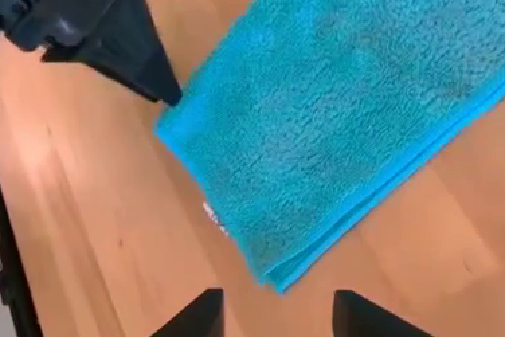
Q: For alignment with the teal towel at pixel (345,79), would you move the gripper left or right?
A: From what I can see, right.
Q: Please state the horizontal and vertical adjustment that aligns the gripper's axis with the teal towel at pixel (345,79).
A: The gripper should go 4.5 cm to the right and 5.2 cm up.
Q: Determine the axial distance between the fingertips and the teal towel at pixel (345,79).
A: About 16.3 cm.
